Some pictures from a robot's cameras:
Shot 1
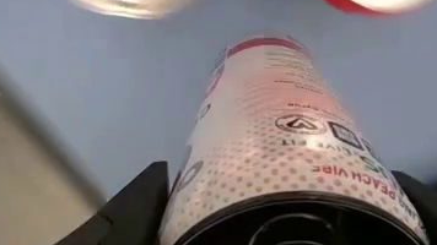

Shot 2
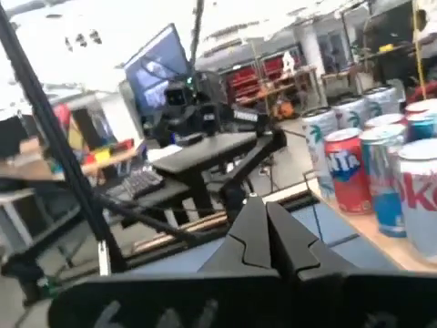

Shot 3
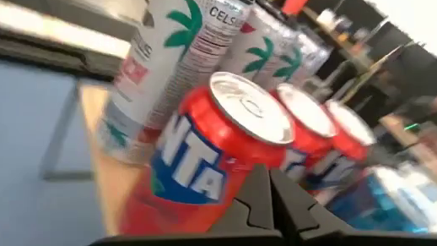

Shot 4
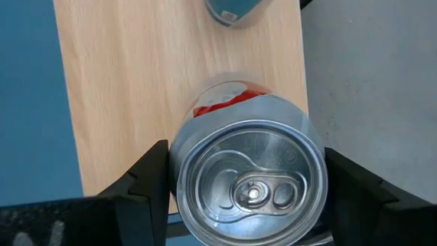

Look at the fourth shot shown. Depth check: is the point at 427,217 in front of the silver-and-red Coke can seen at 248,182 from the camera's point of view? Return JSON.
{"value": true}
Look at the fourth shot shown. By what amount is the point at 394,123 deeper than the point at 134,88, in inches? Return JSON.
{"value_in": 42.1}
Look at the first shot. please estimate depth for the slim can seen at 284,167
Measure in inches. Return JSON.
{"value_in": 2.7}
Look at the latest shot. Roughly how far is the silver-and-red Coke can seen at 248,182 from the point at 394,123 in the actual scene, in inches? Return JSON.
{"value_in": 58.9}
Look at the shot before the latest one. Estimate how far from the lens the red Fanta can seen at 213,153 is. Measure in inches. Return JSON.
{"value_in": 5.0}
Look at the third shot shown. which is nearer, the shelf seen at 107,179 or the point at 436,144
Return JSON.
{"value": "shelf seen at 107,179"}
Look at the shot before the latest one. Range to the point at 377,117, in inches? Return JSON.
{"value_in": 100.8}
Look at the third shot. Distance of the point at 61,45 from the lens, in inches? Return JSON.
{"value_in": 20.2}
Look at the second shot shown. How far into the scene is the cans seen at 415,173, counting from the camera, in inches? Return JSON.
{"value_in": 10.8}
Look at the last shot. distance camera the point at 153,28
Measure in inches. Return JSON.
{"value_in": 7.6}
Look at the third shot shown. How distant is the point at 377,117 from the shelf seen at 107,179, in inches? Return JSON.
{"value_in": 113.3}
